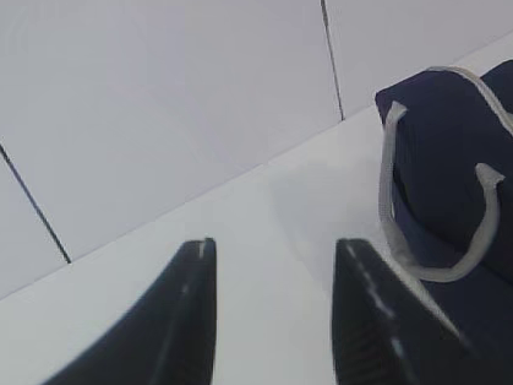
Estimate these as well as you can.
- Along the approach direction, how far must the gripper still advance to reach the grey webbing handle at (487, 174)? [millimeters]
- 257 mm
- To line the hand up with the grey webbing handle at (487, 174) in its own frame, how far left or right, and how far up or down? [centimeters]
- Right 14.3 cm, then down 10.0 cm
